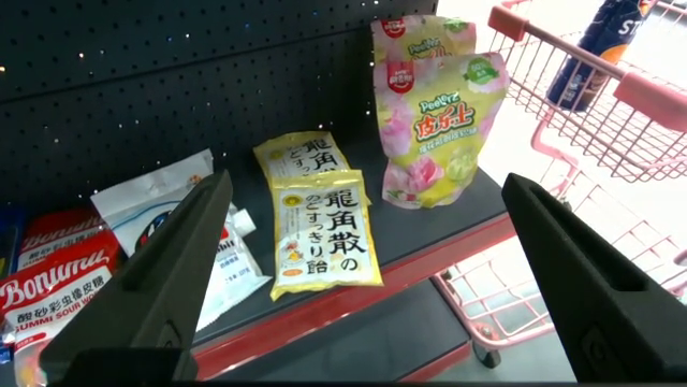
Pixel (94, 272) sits 15 in from the camera.
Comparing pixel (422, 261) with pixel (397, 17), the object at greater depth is pixel (397, 17).
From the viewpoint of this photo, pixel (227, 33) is 18 in away.
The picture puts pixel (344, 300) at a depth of 17 in.
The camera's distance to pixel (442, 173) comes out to 19 in.
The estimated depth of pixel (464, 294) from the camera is 35 in.
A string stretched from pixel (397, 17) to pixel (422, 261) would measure 15 in.
